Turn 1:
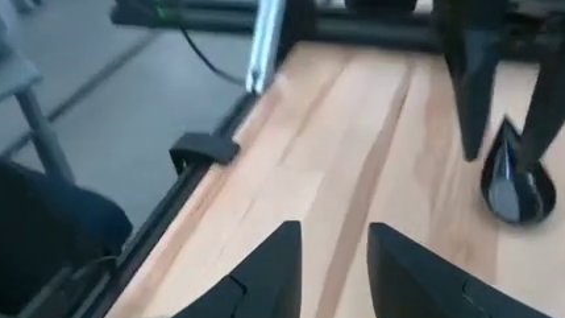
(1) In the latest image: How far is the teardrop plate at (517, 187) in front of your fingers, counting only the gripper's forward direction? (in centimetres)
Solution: Looks like 19.1 centimeters.
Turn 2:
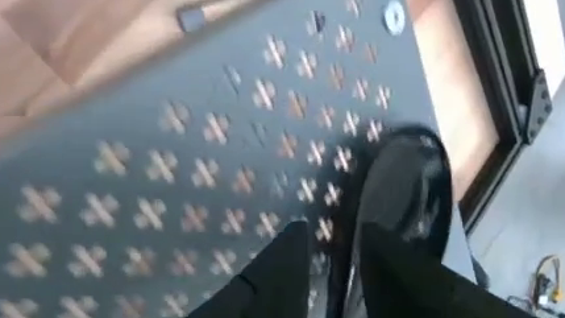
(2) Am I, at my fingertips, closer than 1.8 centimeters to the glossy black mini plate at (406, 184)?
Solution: no
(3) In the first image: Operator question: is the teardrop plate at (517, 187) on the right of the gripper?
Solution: yes
